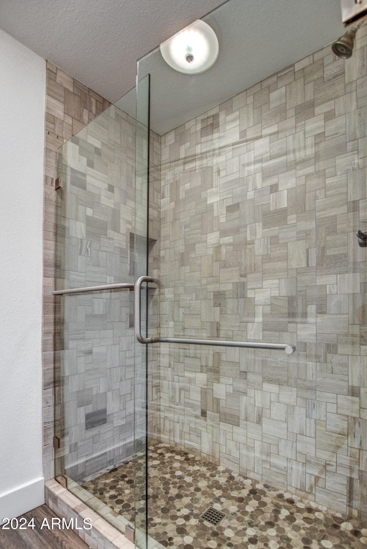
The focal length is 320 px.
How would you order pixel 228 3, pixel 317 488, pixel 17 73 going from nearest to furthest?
1. pixel 317 488
2. pixel 228 3
3. pixel 17 73

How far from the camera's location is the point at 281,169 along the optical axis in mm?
967

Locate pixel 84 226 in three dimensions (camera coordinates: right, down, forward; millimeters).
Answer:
(-531, -260, 1715)

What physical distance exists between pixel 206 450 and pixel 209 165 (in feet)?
3.16

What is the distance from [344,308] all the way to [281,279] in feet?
0.61

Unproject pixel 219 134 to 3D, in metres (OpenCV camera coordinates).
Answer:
(0.12, -0.48, 1.09)

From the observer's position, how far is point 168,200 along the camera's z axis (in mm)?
1195

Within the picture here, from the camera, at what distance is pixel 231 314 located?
1.04 m

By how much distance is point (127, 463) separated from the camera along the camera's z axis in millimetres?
1485

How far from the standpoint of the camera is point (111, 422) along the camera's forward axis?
1.56 meters

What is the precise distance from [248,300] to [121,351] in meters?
0.79

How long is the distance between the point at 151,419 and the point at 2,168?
141 cm

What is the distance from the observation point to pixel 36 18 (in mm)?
1570

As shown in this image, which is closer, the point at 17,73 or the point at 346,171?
the point at 346,171

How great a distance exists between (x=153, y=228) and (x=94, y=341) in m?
0.75

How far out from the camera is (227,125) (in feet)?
3.53

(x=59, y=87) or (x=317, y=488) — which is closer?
(x=317, y=488)

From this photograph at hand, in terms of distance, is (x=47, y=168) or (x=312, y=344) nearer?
(x=312, y=344)

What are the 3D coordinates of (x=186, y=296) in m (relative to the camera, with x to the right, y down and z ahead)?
(0.01, 0.08, 1.14)

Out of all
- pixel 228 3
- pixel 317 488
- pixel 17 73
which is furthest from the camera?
pixel 17 73

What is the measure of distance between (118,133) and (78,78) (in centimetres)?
71

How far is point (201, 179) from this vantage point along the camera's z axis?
1122mm

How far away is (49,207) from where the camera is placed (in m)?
1.82
